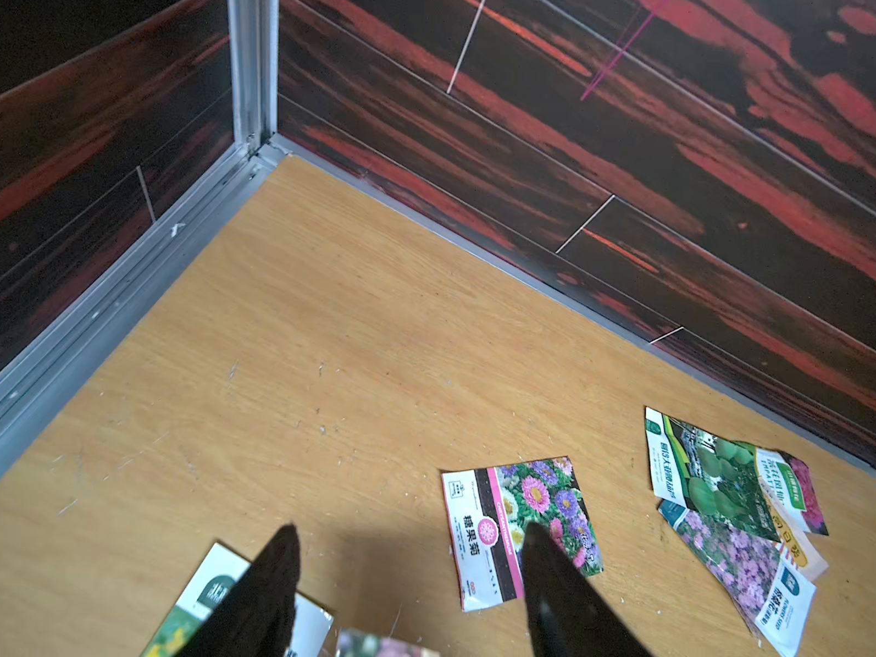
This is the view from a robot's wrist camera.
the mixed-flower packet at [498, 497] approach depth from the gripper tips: 216 millimetres.
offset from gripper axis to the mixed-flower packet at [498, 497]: 101 millimetres right and 239 millimetres down.
